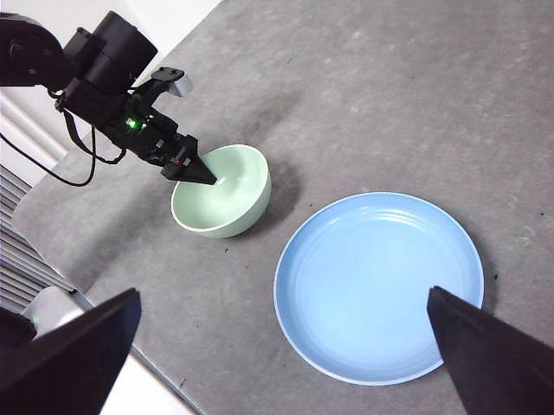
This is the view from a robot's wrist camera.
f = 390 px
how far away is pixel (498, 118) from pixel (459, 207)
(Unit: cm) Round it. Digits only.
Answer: 13
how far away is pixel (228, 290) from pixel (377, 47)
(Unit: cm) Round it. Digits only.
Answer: 43
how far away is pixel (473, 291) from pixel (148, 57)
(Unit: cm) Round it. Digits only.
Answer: 39
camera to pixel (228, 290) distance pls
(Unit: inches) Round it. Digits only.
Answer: 18
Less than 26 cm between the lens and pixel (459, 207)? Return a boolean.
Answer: False
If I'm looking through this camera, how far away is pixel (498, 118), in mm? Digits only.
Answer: 457
